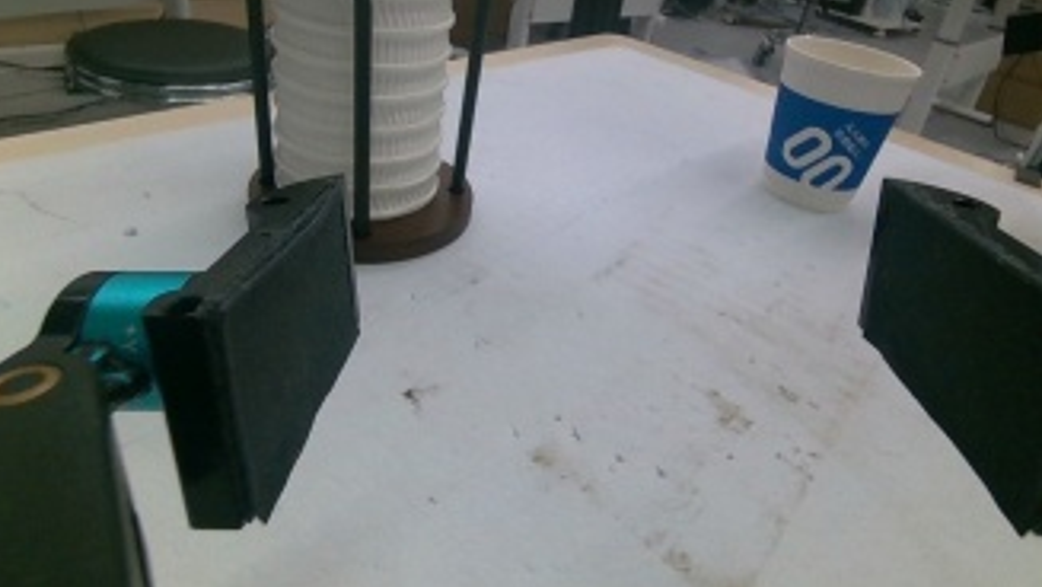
the cup width (meters): 0.064
the cup size along longest axis (meters): 0.108
camera range to the cup (meters): 0.383
